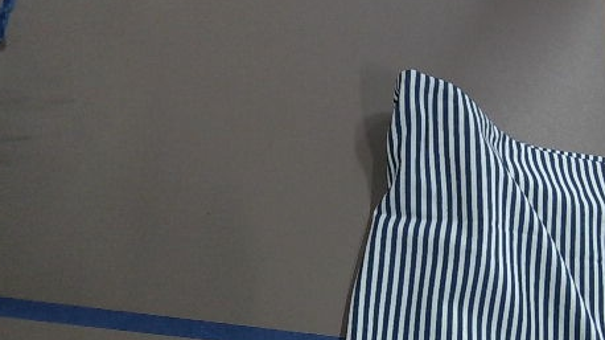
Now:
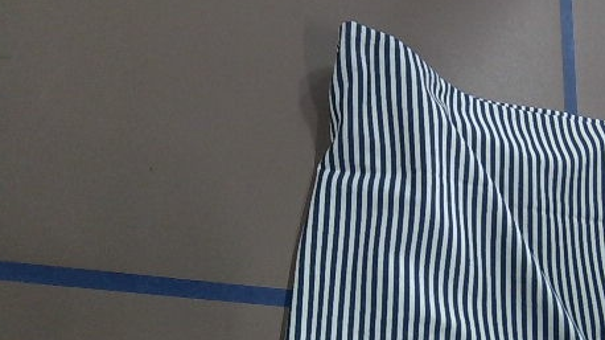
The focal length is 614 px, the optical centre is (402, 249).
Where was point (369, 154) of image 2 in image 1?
[425, 201]
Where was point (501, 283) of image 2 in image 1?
[553, 334]
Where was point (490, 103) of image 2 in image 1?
[542, 151]
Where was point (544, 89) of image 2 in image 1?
[596, 135]
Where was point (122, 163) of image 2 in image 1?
[181, 206]
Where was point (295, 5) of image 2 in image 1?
[351, 50]
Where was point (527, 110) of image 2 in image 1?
[579, 157]
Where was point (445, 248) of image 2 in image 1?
[499, 297]
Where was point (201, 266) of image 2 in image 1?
[256, 311]
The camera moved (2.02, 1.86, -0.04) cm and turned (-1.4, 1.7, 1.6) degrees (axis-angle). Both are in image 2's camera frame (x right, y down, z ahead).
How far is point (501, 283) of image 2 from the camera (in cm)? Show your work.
Match in image 1: (553, 334)
Lens distortion: small
Corrected for the turn = (553, 334) rotated by (1.4, -1.7, -1.6) degrees = (535, 314)
Disparity in x = 535 - 501 = 34 px
Pixels from centre = 535 - 402 = 133 px
Depth = (focal length · move right - pixels from centre · move ahead) / disparity = (614 · 2.02 - 133 · (-0.04)) / 34 = (1240.28 - (-5.32)) / 34 = 1245.6 / 34 = 36.6 cm
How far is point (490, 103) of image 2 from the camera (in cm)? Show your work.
Match in image 1: (542, 151)
Lens distortion: small
Corrected for the turn = (542, 151) rotated by (1.4, -1.7, -1.6) degrees = (521, 133)
Disparity in x = 521 - 490 = 31 px
Pixels from centre = 521 - 402 = 119 px
Depth = (focal length · move right - pixels from centre · move ahead) / disparity = (614 · 2.02 - 119 · (-0.04)) / 31 = (1240.28 - (-4.76)) / 31 = 1245.04 / 31 = 40.2 cm
